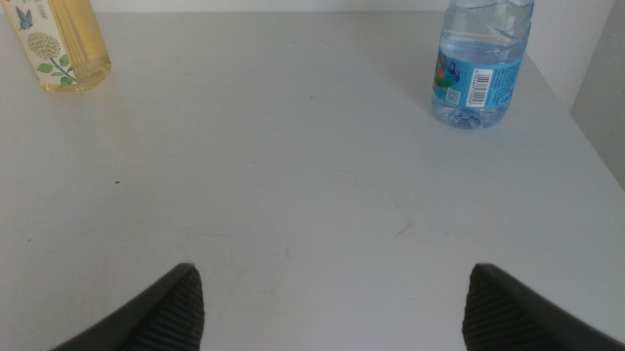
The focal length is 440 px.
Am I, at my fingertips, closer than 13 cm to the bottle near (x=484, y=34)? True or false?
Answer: False.
